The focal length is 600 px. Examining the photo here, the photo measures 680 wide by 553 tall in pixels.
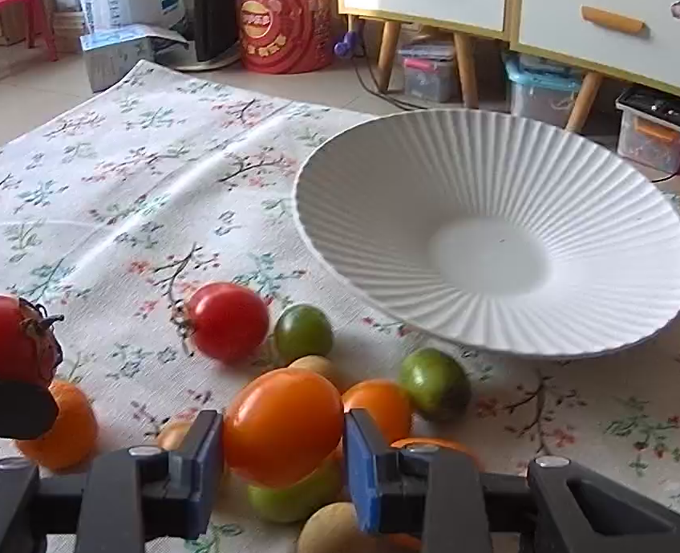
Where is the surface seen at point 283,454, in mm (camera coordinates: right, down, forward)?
(-12, 40, 130)

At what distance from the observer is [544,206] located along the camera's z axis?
33.7 cm

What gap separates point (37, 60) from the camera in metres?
1.716

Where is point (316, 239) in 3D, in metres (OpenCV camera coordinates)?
(-0.011, -0.016, 0.267)

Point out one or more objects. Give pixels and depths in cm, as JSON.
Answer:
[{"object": "white bowl", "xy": [495, 230], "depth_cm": 33.4}, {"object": "orange tomato", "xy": [281, 424], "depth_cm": 13.0}]

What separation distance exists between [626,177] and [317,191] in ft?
0.606

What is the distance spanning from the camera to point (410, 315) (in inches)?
9.17

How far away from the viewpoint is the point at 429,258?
0.310 m

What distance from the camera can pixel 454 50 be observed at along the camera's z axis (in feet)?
3.964

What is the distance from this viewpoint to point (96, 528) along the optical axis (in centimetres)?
6.6

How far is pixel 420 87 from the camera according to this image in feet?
4.237

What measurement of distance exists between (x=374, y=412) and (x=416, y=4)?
1.116 metres

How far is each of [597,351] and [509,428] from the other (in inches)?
1.89

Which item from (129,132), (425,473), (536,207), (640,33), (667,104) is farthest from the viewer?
(667,104)

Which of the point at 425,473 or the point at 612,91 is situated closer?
the point at 425,473

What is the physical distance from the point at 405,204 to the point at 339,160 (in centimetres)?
4.4

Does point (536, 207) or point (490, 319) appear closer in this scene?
point (490, 319)

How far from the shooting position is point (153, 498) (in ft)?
0.293
